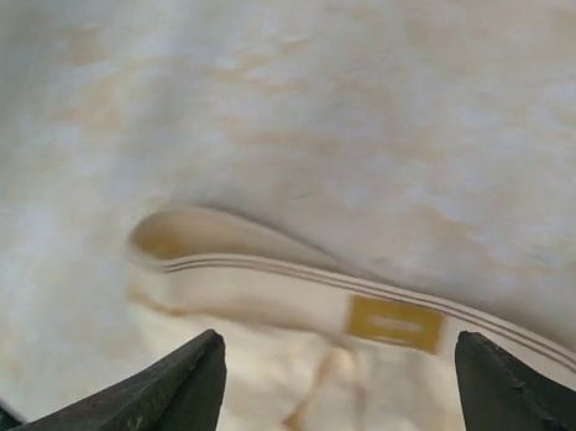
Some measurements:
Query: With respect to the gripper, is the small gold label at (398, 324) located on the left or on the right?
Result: right
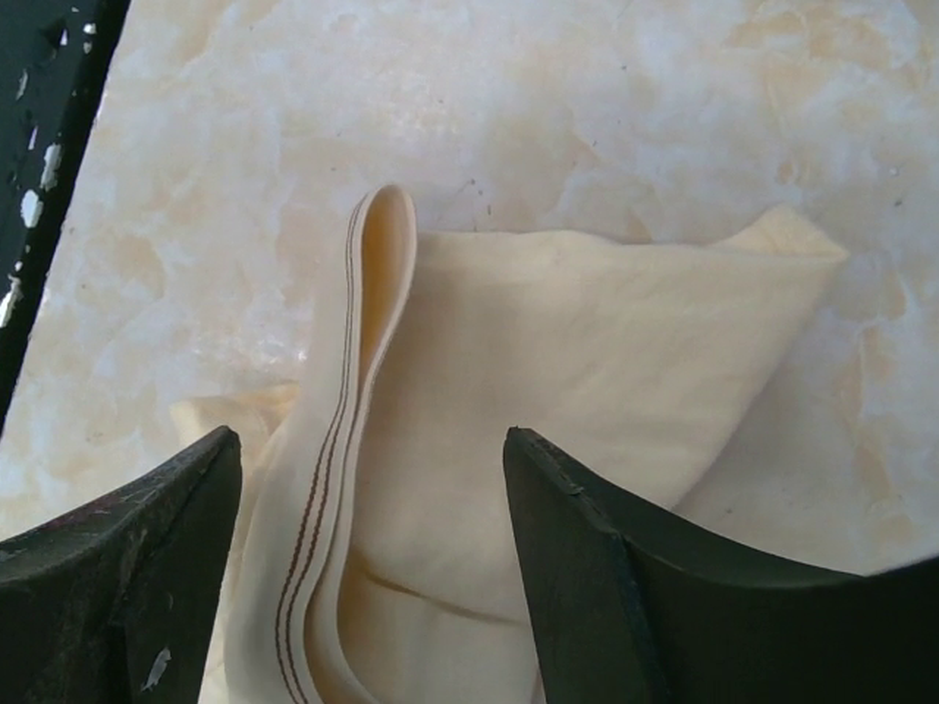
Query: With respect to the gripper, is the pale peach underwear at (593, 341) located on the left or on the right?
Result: right
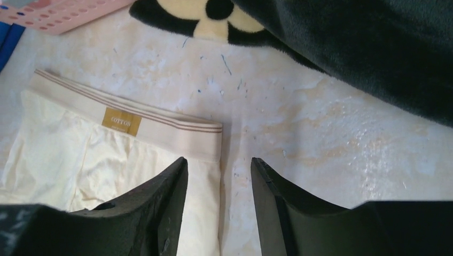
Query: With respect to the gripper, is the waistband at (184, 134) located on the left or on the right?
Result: left
